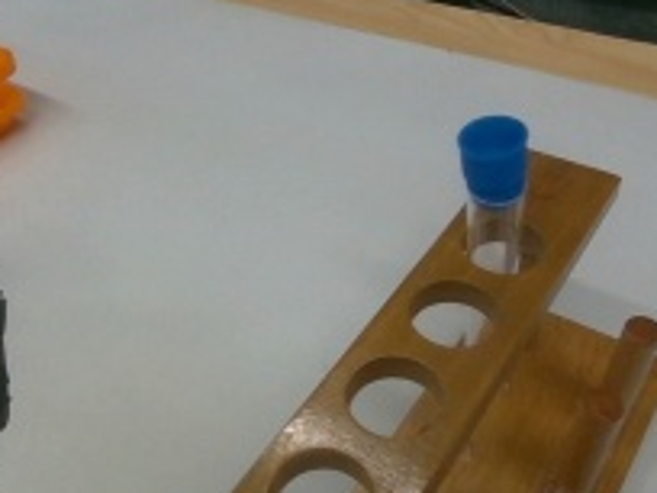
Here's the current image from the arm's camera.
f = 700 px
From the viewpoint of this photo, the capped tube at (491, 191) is 17.1 centimeters away.
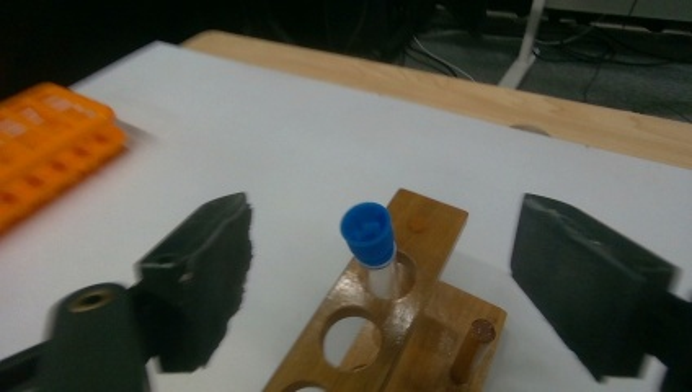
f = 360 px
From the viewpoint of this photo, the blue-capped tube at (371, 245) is 10.7 centimeters away.
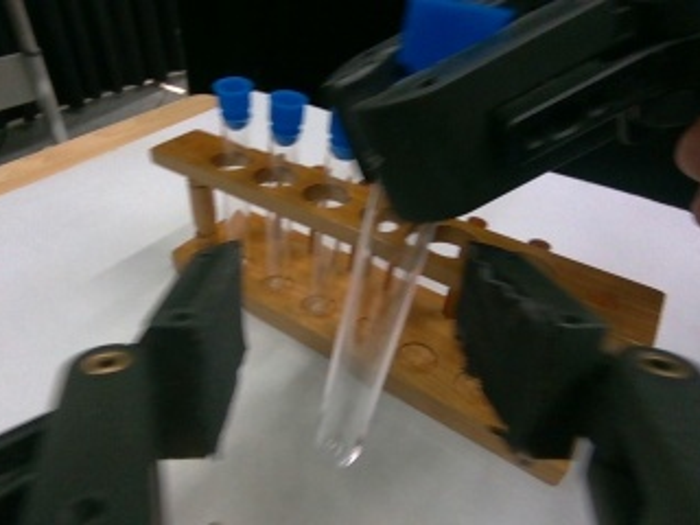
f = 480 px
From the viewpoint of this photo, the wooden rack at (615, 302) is 17.2 centimeters away.
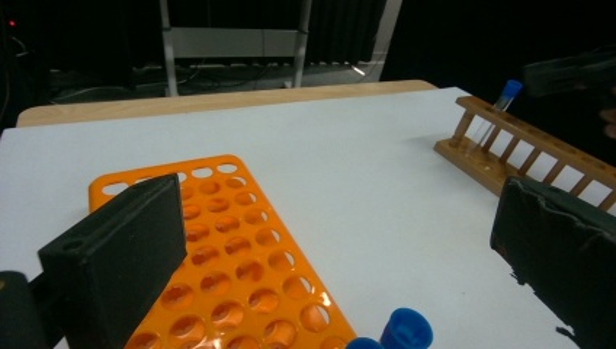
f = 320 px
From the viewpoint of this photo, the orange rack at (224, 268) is 20.3 centimeters away.
